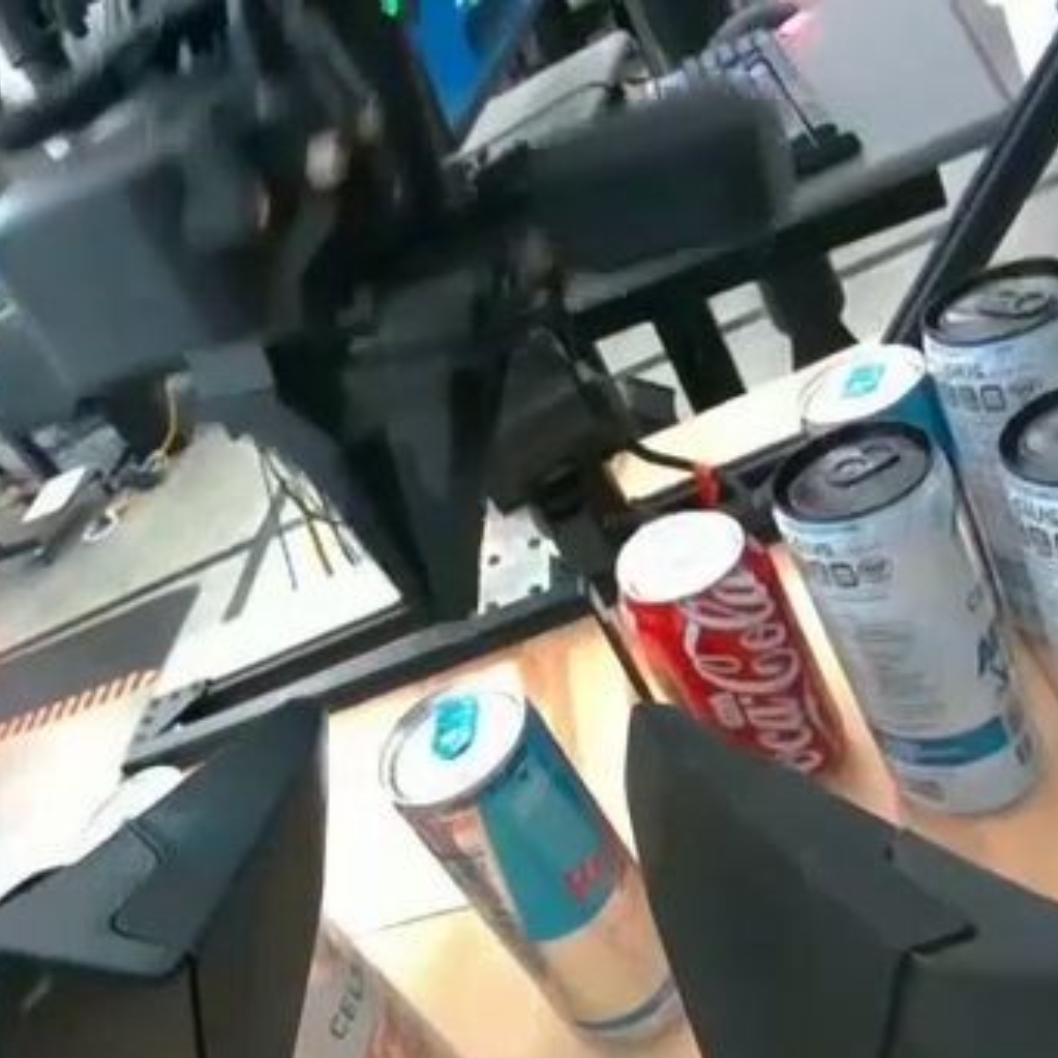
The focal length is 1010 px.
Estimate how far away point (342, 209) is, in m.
0.199
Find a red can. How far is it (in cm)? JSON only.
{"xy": [705, 609], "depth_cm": 38.6}
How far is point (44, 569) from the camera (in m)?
4.164
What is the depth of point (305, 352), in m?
0.222
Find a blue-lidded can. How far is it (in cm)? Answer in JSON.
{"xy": [870, 383], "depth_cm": 41.2}
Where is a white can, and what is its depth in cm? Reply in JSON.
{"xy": [864, 491], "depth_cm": 32.9}
